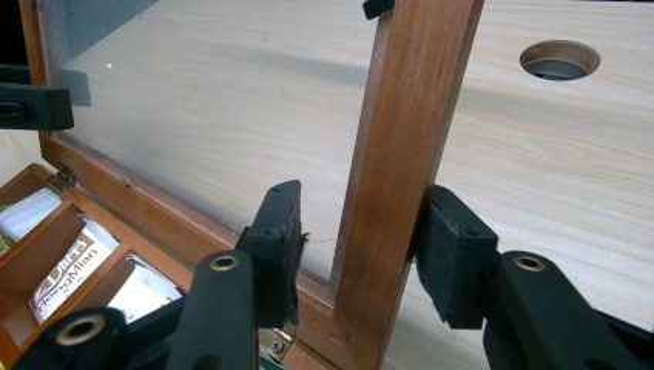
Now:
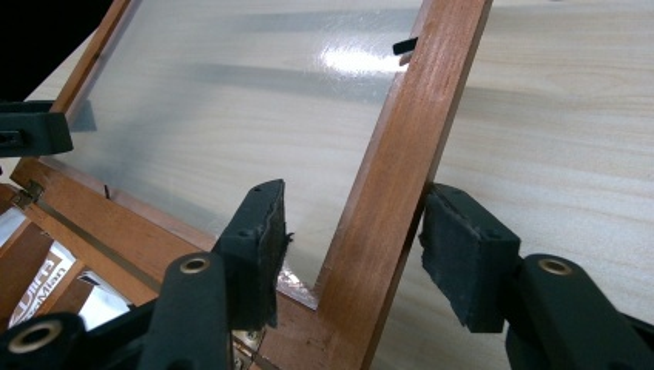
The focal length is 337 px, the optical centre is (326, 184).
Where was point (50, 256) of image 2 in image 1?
[81, 237]
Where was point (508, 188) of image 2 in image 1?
[500, 229]
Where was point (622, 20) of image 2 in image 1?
[598, 105]
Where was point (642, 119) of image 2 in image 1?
[609, 187]
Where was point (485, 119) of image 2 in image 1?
[485, 168]
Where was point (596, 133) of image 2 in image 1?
[573, 193]
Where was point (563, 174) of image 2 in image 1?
[545, 223]
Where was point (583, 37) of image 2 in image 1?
[569, 113]
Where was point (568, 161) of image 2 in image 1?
[550, 212]
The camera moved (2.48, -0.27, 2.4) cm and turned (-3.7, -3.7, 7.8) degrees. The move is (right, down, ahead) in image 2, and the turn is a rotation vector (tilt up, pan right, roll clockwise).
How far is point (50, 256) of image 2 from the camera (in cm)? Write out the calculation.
In image 1: (81, 237)
Lens distortion: small
Corrected for the turn = (81, 237) rotated by (3.7, 3.7, -7.8) degrees = (122, 243)
Shift in x = 122 − 50 = 72 px
Pixels from centre = 122 − 326 = -204 px
Depth = (focal length × move right − pixels from centre × move ahead) ÷ shift = (337 × 2.48 − (-204) × 2.4) ÷ 72 = (835.76 − (-489.6)) ÷ 72 = 1325.36 ÷ 72 = 18.4 cm
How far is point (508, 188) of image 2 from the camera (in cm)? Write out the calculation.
In image 1: (500, 229)
Lens distortion: small
Corrected for the turn = (500, 229) rotated by (3.7, 3.7, -7.8) degrees = (531, 182)
Shift in x = 531 − 508 = 23 px
Pixels from centre = 531 − 326 = 205 px
Depth = (focal length × move right − pixels from centre × move ahead) ÷ shift = (337 × 2.48 − 205 × 2.4) ÷ 23 = (835.76 − 492) ÷ 23 = 343.76 ÷ 23 = 14.9 cm
